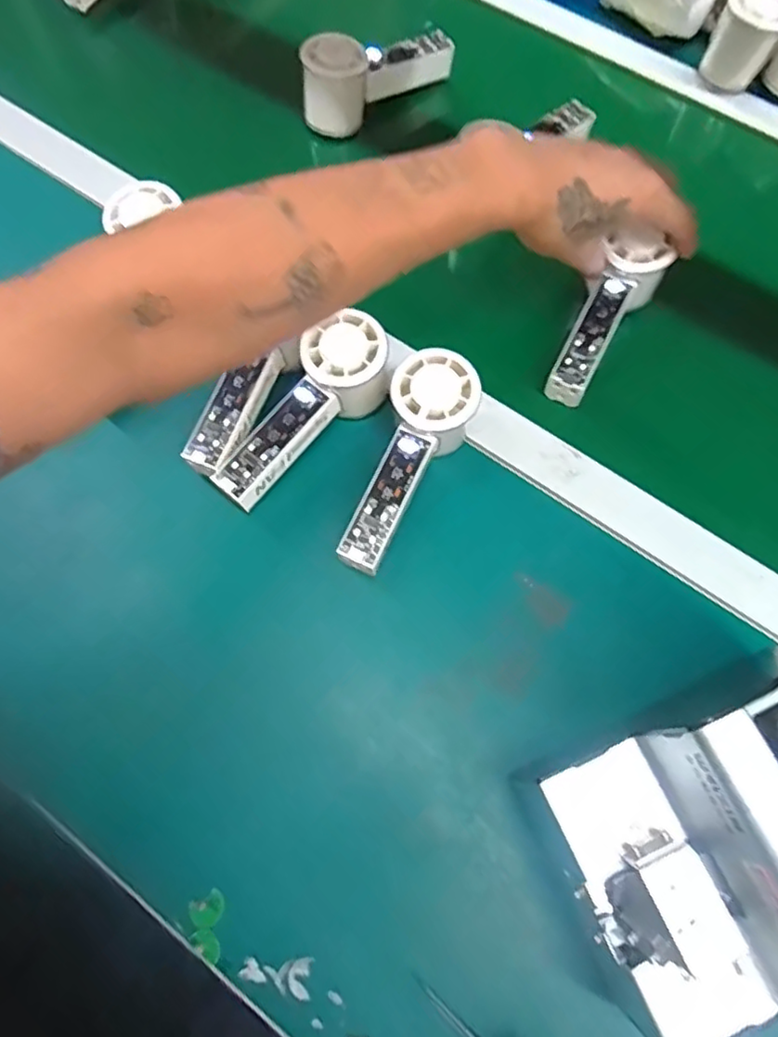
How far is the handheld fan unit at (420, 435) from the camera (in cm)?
41.3
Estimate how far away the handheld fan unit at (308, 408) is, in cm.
42.5
